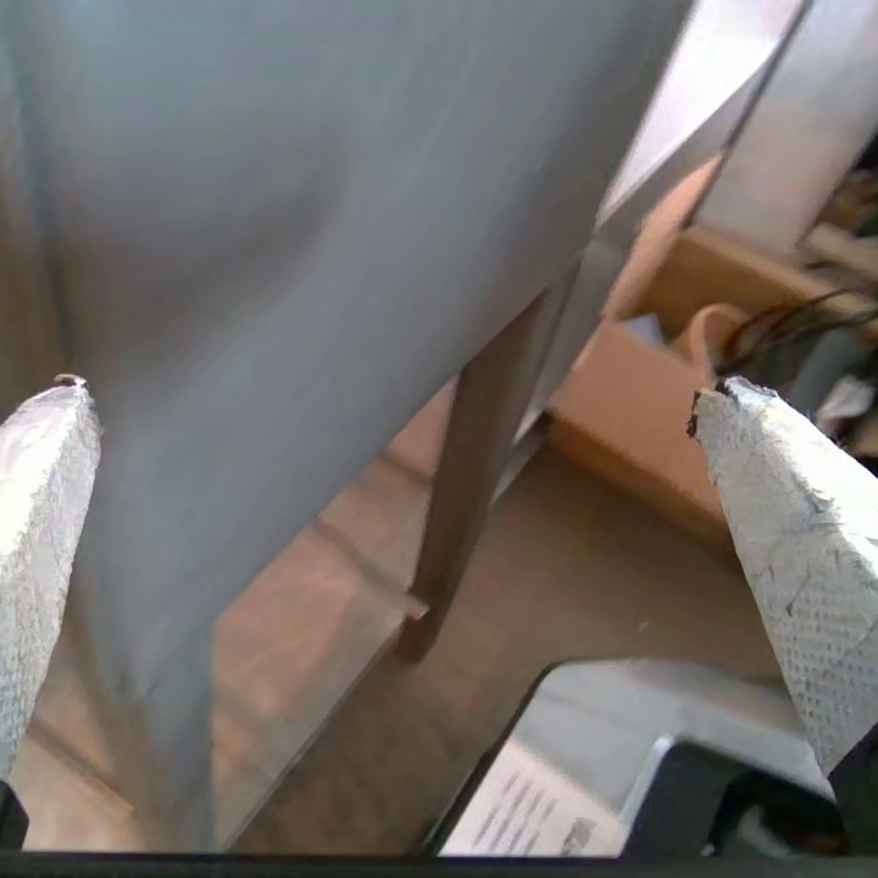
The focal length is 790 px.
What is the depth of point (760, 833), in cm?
58.5
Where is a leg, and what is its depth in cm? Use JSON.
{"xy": [494, 388], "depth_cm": 56.7}
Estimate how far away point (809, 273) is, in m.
0.902
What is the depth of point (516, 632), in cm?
90.6
